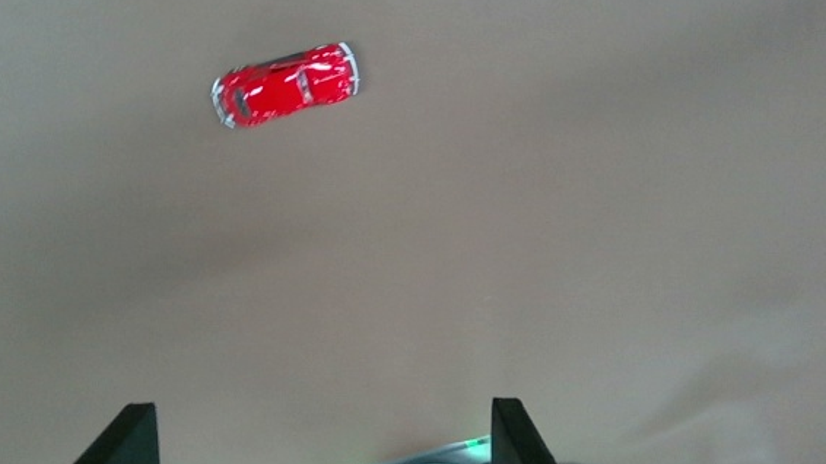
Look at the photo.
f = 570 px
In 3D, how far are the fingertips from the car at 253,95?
The car at 253,95 is 31.9 centimeters away.
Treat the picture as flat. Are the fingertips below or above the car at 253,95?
The fingertips appear below the car at 253,95 in the picture.
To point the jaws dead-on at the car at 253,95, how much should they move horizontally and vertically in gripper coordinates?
You'd move 7.6 centimeters to the left and 11.7 centimeters up.
